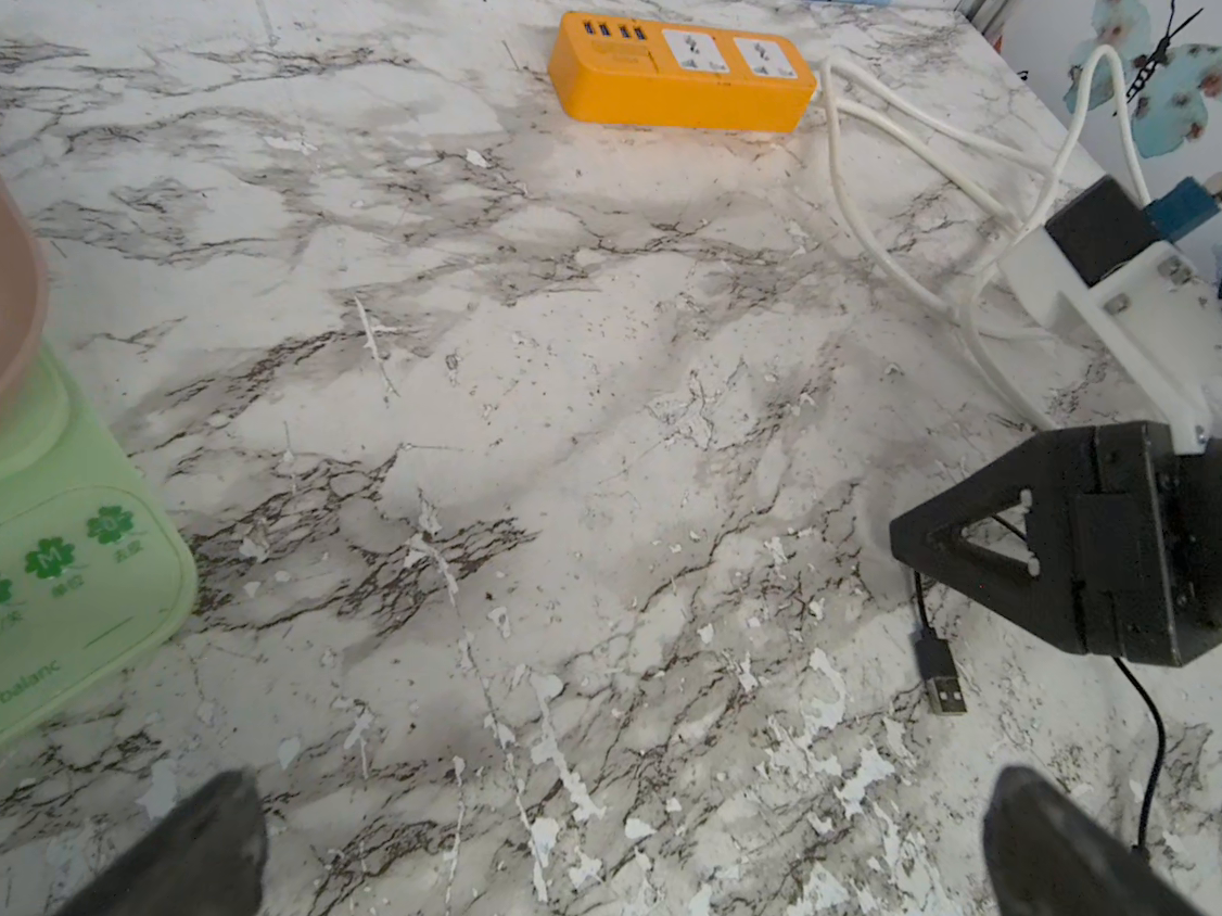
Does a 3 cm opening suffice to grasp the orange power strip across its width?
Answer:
no
